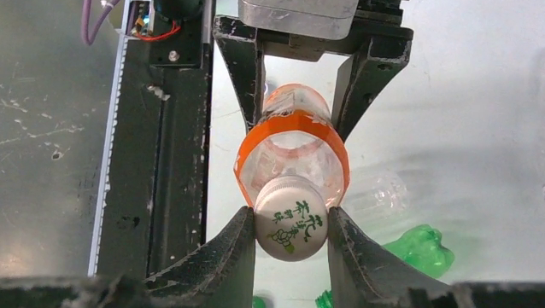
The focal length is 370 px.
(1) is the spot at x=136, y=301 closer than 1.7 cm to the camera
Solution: No.
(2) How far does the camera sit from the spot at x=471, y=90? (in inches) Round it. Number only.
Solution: 20
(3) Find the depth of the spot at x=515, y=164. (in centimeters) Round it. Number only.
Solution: 48
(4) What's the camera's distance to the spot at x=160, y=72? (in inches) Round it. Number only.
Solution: 21
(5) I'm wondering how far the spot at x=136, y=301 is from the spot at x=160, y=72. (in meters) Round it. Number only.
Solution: 0.52
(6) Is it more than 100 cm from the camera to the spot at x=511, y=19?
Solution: No.
